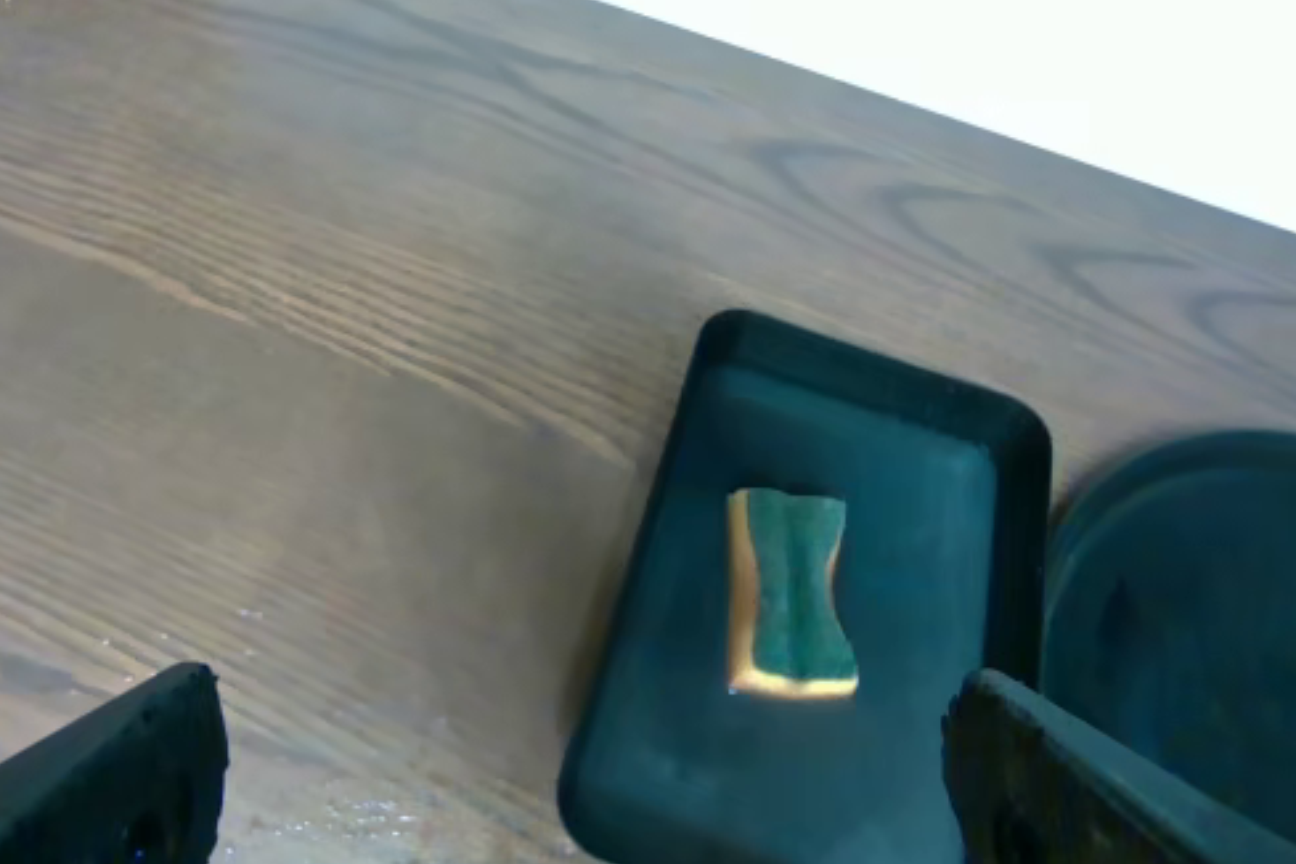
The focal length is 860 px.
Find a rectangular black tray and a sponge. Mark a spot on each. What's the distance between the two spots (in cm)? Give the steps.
Rectangular black tray: pixel (724, 788), depth ≈ 37.1 cm
Sponge: pixel (788, 648), depth ≈ 37.5 cm
Difference in the image plane ≈ 6.6 cm
Depth difference = 37.5 − 37.1 = 0.4 cm
Total distance = √(difference in the image plane² + depth difference²) = √(6.6² + 0.4²) = 6.6 cm
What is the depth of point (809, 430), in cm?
46.4
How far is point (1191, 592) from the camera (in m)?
0.437
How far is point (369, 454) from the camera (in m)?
0.433
